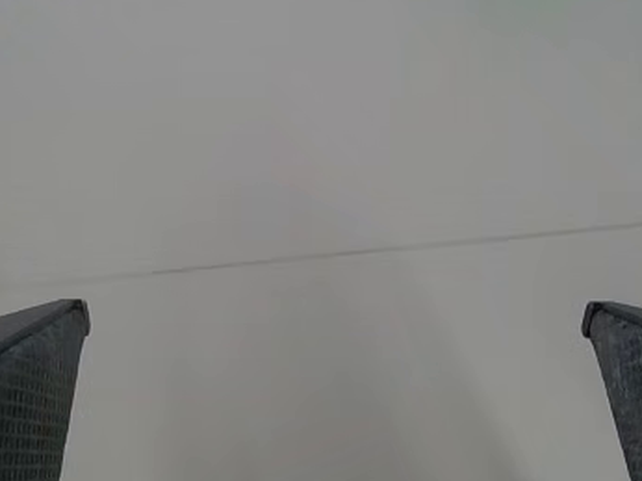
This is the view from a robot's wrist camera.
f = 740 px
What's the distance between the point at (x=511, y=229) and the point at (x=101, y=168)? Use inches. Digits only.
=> 7.5
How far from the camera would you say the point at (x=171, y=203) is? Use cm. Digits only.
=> 32.4
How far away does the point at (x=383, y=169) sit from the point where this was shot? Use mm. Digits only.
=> 334
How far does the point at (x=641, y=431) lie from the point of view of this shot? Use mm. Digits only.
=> 91
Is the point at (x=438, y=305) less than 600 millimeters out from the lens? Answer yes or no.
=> yes
